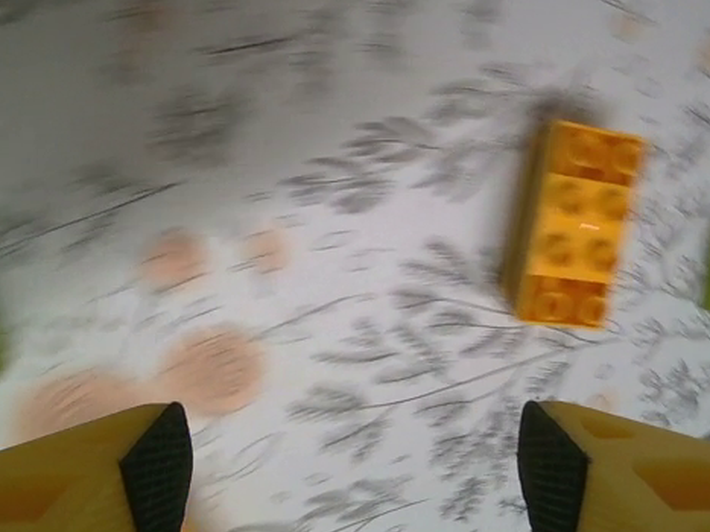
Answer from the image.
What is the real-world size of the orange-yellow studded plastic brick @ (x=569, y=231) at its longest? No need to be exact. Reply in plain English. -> 6 cm end to end.
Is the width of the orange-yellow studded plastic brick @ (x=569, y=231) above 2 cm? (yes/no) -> Yes
